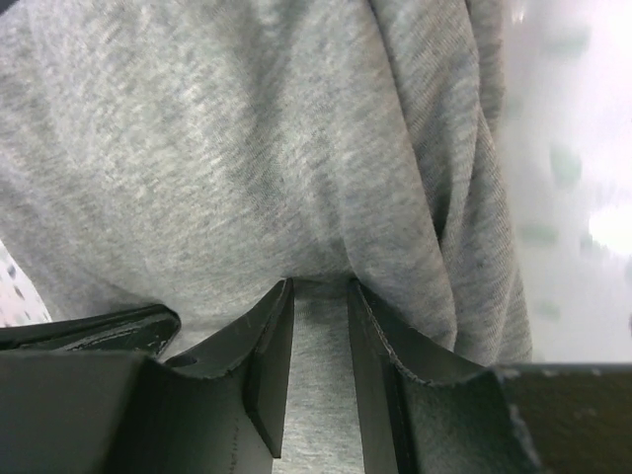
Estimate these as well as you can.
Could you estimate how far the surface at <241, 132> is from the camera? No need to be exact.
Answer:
13 cm
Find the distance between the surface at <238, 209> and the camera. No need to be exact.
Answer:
14 cm
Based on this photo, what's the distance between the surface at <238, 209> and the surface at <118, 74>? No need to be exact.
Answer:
7 cm
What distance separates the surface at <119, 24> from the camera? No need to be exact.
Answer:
13 cm
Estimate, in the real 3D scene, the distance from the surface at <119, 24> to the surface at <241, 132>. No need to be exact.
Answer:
6 cm
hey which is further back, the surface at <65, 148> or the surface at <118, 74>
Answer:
The surface at <65, 148>
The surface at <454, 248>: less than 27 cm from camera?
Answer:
Yes
